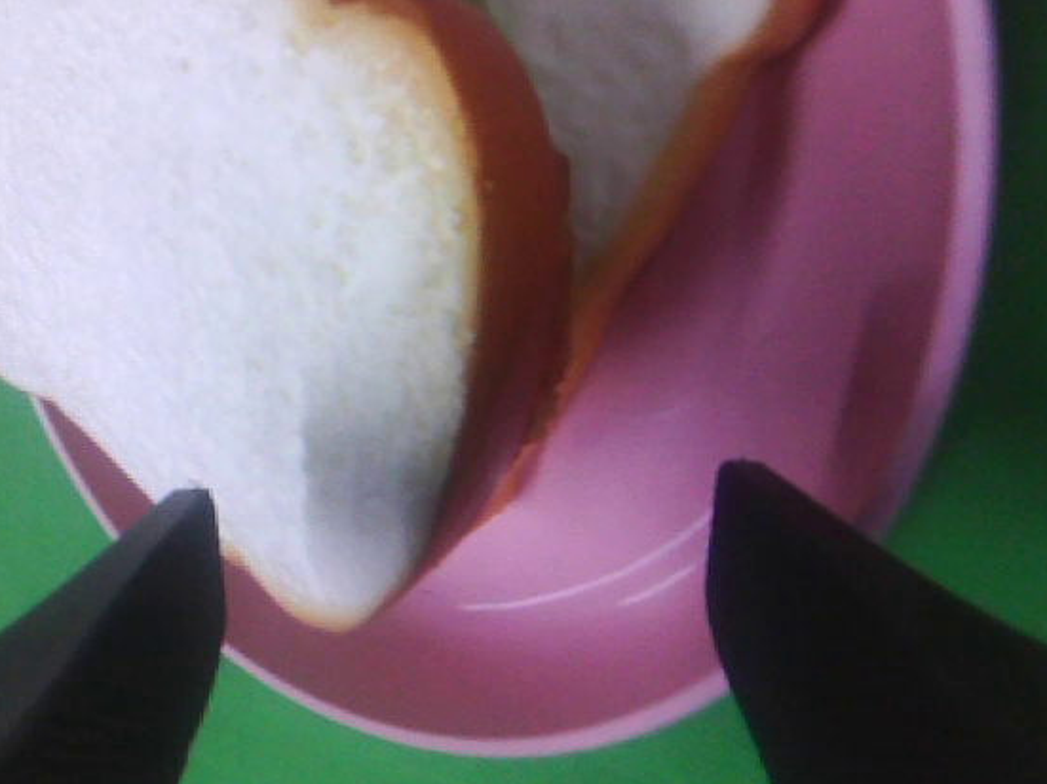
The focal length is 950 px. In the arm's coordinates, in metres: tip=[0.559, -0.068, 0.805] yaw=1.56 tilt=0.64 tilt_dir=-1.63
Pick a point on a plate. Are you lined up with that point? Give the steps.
Plate: at (791, 336)
Going straight down, the gripper lands at: (647, 386)
Error right in the image ≈ 0.024 m
Error up in the image ≈ 0.016 m
Image right, in the arm's axes = (cos(yaw), sin(yaw)) = (cos(1.56), sin(1.56)) = (0.011, 1.000)
Image up, in the arm's axes = (-sin(yaw), cos(yaw)) = (-1.000, 0.011)
Move = error right × image right + error up × image up = 0.024 × (0.011, 1.000) + 0.016 × (-1.000, 0.011) = (-0.016, 0.024) m
New position = tip + move = (0.559, -0.068) + (-0.016, 0.024) = (0.543, -0.044) m
Length of the move = √((-0.016)² + 0.024²) = 0.029 m
Lined up (within 0.02 m)? 0.029 ≥ 0.02, so no
